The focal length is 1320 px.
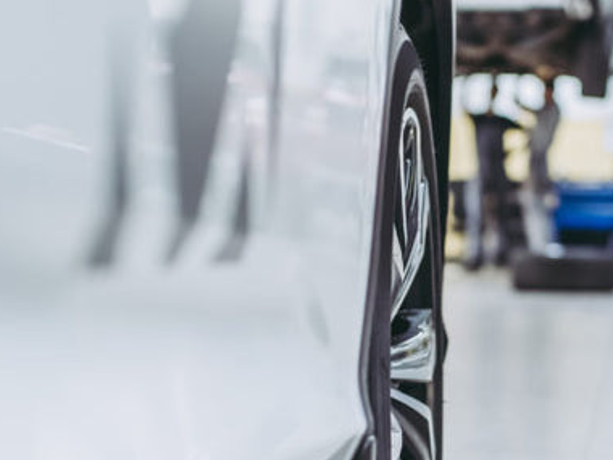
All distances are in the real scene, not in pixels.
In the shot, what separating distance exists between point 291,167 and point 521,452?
2401 mm

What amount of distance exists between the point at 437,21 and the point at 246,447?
93 centimetres

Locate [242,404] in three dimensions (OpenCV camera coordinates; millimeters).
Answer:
(-36, 100, 772)

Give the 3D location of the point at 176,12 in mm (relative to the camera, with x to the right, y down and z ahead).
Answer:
(-62, -107, 668)

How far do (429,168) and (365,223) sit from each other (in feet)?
1.60

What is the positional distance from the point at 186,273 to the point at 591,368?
13.7ft

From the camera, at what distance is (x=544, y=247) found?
9252 mm

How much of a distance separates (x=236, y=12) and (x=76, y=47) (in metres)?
0.21

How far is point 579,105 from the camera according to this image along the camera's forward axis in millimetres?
14662

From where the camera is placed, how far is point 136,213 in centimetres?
62

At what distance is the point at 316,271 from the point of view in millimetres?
929

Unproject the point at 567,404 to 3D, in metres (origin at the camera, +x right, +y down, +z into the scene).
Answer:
(0.77, 0.52, 3.86)

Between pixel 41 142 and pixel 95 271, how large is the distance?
78 millimetres

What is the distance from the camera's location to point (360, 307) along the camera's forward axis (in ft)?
3.41

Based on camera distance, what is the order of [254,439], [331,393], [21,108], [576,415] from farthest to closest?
[576,415] → [331,393] → [254,439] → [21,108]

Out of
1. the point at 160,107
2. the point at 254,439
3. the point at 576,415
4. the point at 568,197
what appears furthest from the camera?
the point at 568,197

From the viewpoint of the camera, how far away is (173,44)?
2.17 feet

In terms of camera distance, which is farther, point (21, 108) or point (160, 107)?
point (160, 107)

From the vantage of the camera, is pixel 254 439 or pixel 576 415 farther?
pixel 576 415

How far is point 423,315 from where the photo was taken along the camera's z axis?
1499 millimetres

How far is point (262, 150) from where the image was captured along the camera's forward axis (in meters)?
0.81

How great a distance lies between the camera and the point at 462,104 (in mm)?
11388

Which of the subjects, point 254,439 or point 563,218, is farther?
point 563,218
